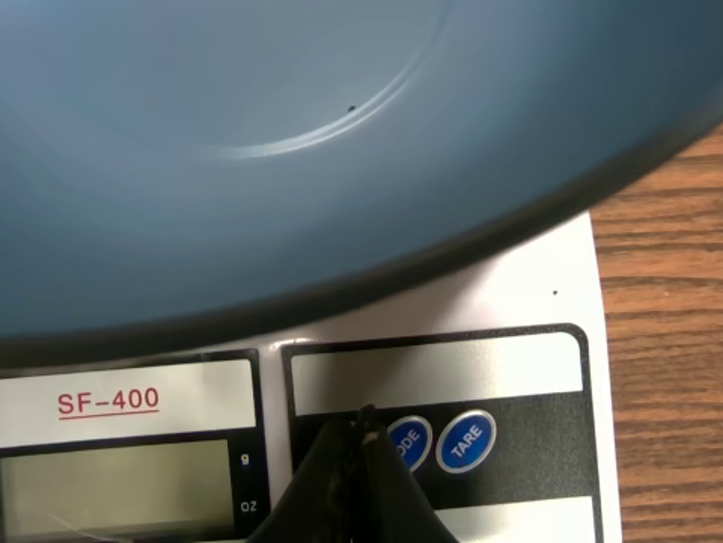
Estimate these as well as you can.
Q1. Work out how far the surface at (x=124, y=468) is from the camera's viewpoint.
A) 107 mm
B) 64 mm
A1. A) 107 mm

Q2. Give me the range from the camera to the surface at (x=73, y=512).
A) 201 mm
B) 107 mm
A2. B) 107 mm

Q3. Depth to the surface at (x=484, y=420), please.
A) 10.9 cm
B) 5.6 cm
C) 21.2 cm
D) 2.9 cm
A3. A) 10.9 cm

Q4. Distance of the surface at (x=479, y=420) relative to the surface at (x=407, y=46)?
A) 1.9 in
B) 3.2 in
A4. B) 3.2 in

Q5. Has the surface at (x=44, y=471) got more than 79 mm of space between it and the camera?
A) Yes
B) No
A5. A) Yes

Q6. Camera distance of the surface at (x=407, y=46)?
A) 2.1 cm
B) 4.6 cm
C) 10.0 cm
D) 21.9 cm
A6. C) 10.0 cm

